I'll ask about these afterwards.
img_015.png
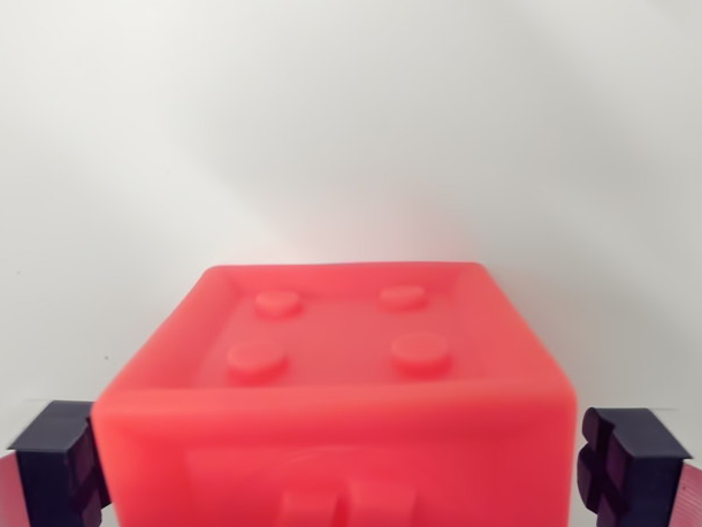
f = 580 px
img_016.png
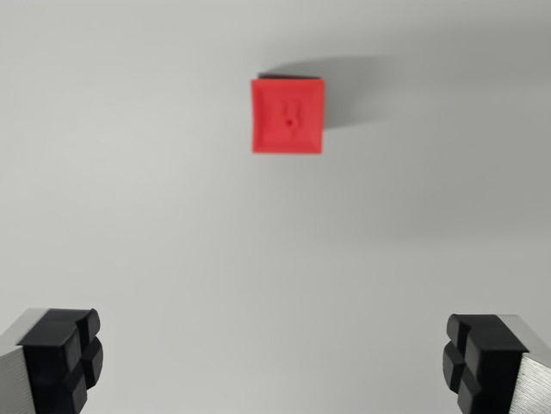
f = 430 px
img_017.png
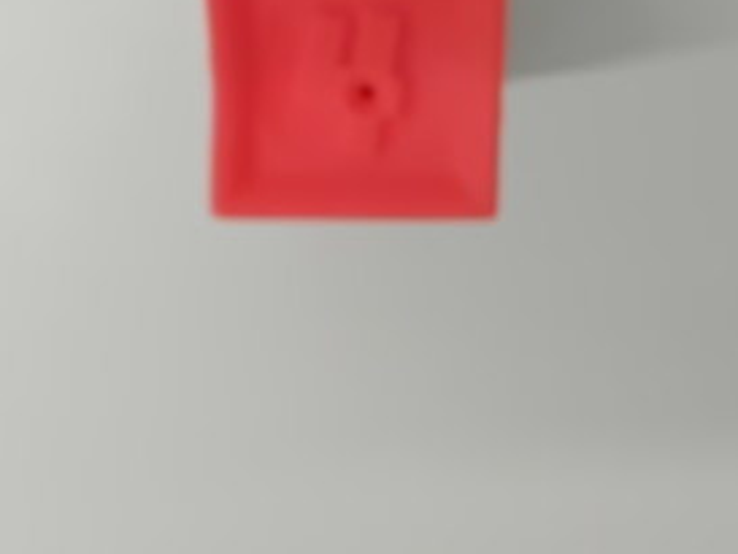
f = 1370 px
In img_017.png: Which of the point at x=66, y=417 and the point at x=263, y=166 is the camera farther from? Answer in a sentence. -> It's the point at x=66, y=417.
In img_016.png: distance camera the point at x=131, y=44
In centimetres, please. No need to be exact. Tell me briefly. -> Roughly 41 cm from the viewpoint.
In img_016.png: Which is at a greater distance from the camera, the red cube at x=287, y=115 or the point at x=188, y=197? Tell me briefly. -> The point at x=188, y=197, I'd say.
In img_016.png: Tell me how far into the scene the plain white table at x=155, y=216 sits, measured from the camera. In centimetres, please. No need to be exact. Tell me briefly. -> 46 cm.
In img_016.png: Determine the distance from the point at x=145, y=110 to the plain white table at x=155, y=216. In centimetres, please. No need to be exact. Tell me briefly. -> Roughly 11 cm in a straight line.
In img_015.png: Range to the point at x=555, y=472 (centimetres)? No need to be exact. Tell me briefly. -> 7 cm from the camera.
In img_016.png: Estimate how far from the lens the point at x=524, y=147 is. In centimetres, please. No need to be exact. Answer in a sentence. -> It's roughly 44 cm from the lens.
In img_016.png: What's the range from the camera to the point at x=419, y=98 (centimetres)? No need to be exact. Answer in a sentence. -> The depth is 43 cm.
